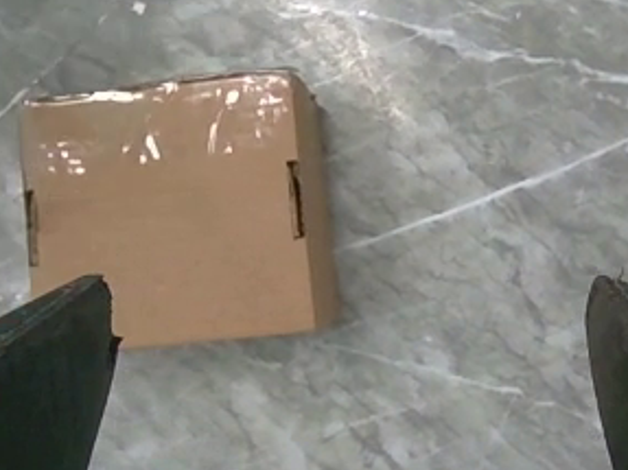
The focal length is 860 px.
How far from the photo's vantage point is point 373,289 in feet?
1.26

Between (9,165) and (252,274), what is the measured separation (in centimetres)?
15.3

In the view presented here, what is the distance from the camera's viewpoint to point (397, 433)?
0.38 m

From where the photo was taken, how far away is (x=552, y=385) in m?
0.37

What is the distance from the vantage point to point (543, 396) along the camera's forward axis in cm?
37.1

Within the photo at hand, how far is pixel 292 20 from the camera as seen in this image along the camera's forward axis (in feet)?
1.29

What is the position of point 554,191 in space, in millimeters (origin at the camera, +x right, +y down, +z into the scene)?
(106, -19, 372)

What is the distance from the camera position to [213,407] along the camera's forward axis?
39.4 centimetres

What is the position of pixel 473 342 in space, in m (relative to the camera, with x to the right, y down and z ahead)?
(0.070, 0.047, 0.376)

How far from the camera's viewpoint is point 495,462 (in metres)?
0.37

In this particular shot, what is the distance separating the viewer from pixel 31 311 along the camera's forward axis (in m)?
0.13

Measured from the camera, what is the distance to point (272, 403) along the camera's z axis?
38.9cm

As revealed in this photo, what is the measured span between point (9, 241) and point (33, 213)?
0.08 meters

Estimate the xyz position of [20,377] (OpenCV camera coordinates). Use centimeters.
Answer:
(-3.8, 1.8, 11.4)

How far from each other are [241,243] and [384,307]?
84 millimetres

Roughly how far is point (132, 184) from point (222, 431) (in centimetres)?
12.4

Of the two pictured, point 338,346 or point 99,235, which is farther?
point 338,346

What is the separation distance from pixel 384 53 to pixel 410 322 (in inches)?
4.77

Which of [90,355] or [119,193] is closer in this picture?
[90,355]

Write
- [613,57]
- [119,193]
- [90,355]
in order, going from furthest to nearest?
[613,57] > [119,193] > [90,355]

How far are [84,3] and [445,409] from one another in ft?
0.82

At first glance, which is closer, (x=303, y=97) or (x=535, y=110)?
(x=303, y=97)

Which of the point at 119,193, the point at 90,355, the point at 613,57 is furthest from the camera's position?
the point at 613,57
